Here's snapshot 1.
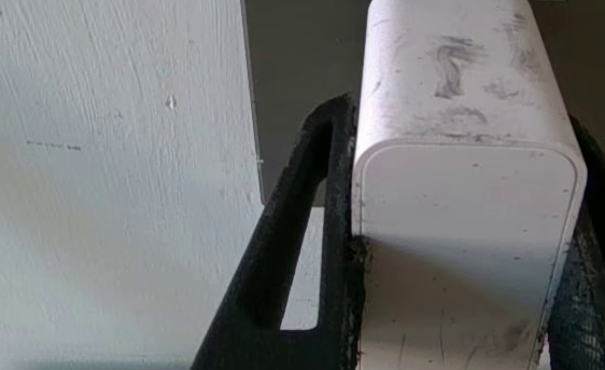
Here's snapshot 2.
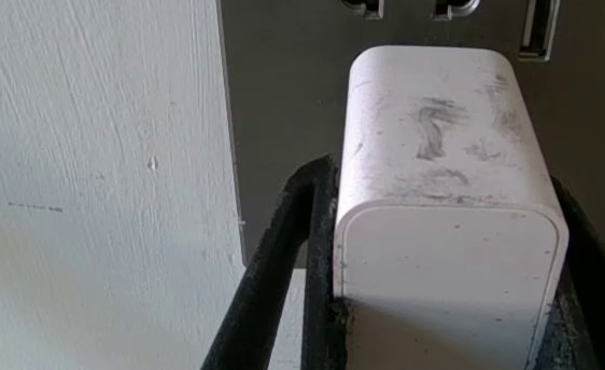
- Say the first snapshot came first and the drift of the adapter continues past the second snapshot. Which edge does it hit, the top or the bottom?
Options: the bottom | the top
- the bottom
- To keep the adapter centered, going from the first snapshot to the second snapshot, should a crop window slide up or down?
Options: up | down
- down
